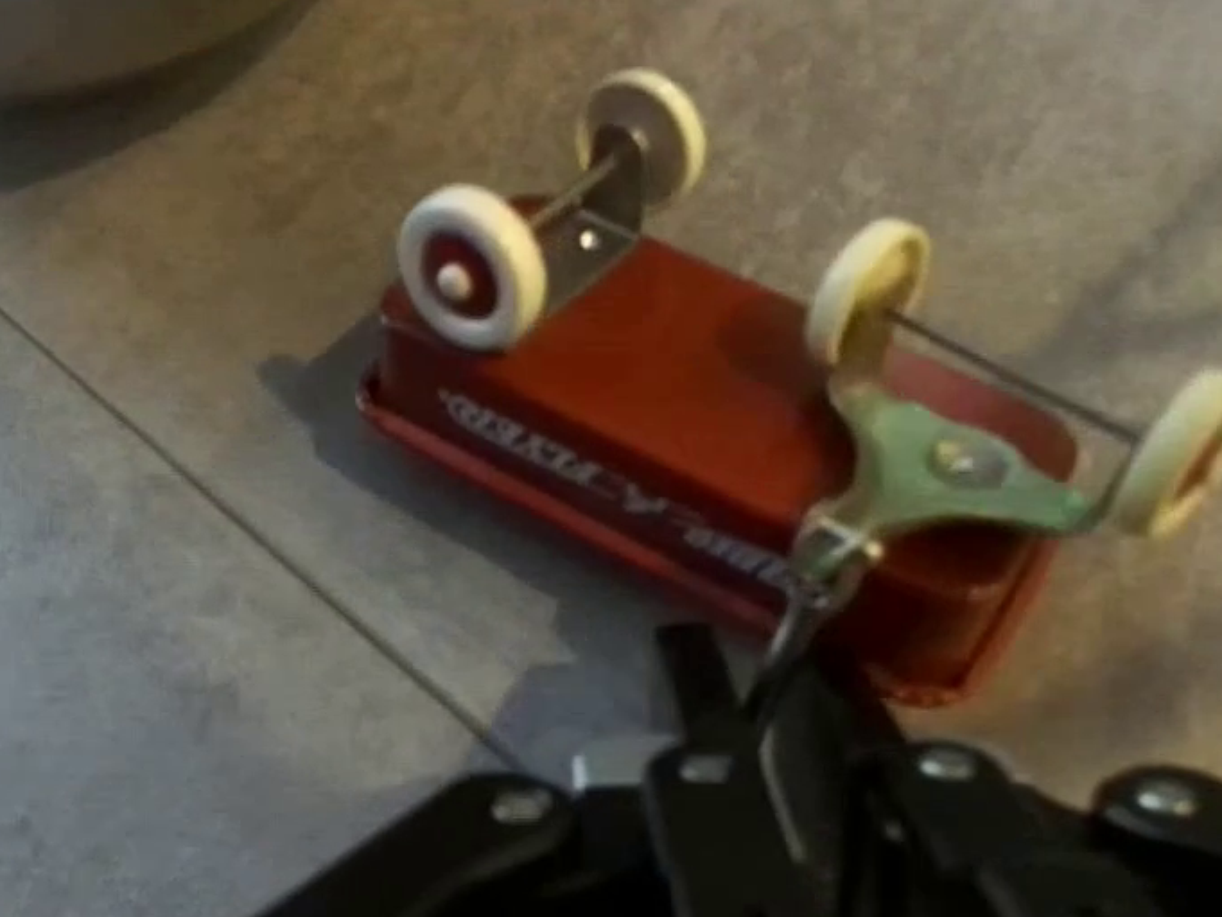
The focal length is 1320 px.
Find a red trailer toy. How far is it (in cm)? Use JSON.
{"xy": [797, 458], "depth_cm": 16.7}
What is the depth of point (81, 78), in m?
0.21
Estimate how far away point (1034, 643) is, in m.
0.19
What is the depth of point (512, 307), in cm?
17.1
